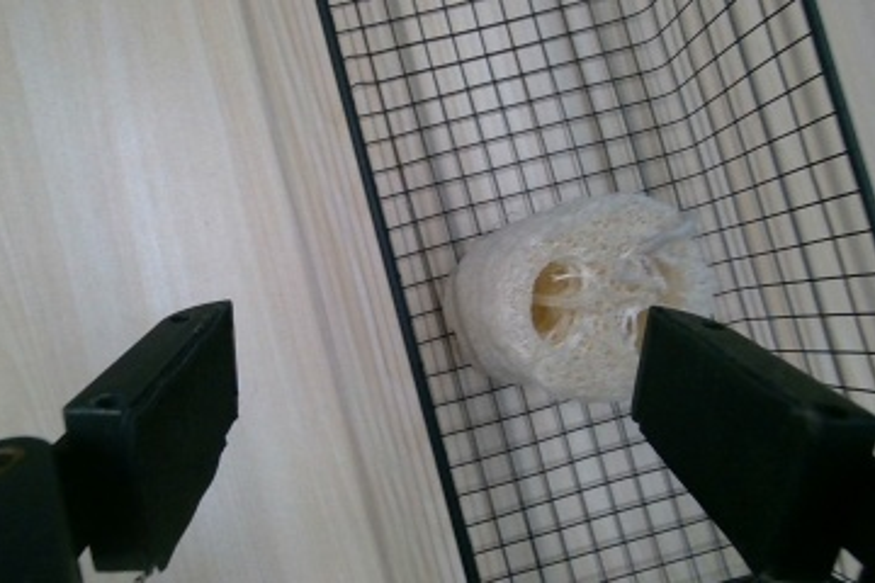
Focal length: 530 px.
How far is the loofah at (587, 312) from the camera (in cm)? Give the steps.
Actual span ≈ 5.9 cm
Edge pixels: (550, 210), (620, 400)
Span in the image = √((620 - 550)² + (400 - 210)²) = 202 px
Depth = focal length · actual span / span in the image = 530 · 5.9 / 202 = 15.5 cm
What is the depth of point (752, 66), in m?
0.238
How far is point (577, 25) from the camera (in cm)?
23.8
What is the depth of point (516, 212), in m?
0.232
